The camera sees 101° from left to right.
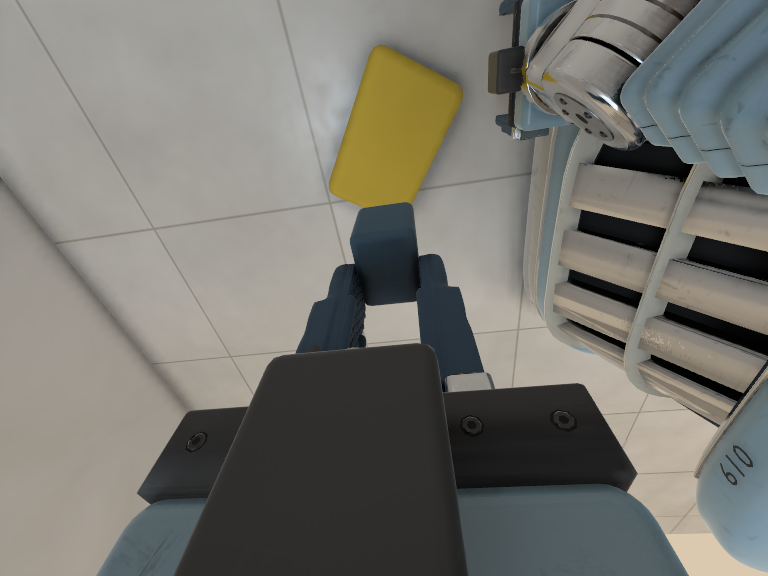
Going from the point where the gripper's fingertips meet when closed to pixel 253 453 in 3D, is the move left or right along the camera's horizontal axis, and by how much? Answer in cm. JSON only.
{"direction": "left", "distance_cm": 2.1}

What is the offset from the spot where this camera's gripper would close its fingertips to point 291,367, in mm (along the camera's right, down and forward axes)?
(-20, 16, -103)

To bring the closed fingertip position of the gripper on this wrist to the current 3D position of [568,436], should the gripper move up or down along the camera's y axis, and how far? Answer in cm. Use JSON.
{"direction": "down", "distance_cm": 3.1}

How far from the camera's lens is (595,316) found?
1.196 feet

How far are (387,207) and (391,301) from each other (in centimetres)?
4.8

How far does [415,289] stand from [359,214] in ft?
0.16

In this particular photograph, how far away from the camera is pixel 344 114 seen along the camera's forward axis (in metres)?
0.44

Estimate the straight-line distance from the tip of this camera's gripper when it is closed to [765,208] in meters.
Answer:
0.28

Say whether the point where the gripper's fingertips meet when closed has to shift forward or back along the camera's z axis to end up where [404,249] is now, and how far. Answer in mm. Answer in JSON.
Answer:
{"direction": "back", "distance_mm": 19}

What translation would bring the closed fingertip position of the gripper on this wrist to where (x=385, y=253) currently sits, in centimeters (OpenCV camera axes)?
(-0.3, -1.3, -1.7)

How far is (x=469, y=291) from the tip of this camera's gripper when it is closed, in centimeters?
47.5

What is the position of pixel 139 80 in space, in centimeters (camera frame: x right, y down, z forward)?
(-33.3, -28.2, 42.8)

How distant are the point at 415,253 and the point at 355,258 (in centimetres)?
2.7

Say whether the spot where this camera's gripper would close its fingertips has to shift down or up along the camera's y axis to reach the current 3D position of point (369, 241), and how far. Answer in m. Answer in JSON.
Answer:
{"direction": "up", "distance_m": 0.018}

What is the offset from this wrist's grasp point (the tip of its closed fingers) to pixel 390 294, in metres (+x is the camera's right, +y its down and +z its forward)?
(0.000, 0.006, -0.005)

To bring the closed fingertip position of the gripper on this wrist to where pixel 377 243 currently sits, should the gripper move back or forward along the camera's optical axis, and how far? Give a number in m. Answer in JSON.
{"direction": "back", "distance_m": 0.020}

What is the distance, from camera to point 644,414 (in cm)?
79.8

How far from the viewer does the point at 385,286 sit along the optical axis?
5.94 inches

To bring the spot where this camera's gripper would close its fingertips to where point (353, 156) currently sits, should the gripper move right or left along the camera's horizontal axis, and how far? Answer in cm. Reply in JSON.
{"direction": "left", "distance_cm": 4.6}

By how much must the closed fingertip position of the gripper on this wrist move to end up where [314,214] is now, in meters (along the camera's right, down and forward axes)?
(-0.120, -0.121, 0.369)
